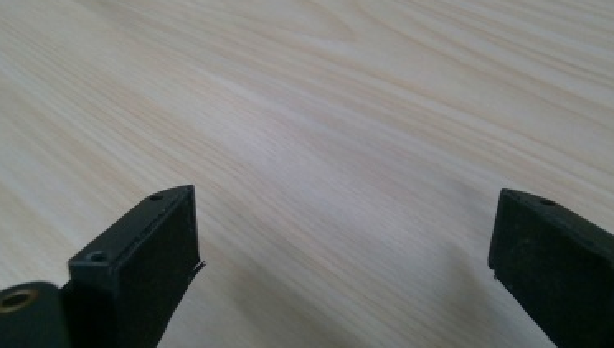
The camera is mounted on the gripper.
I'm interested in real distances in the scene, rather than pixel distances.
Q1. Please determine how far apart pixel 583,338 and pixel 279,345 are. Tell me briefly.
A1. Looks like 7.2cm.

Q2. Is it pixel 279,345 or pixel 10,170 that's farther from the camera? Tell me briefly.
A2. Pixel 10,170, by depth.

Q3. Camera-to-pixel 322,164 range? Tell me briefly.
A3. Roughly 12.9cm from the viewpoint.

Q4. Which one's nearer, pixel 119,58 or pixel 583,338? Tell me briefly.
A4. Closer: pixel 583,338

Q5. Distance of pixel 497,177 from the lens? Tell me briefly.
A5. Close to 12.2cm.

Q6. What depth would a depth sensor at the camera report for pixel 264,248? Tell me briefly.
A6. Looks like 11.6cm.

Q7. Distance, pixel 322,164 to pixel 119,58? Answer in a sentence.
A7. They're about 10.7cm apart.

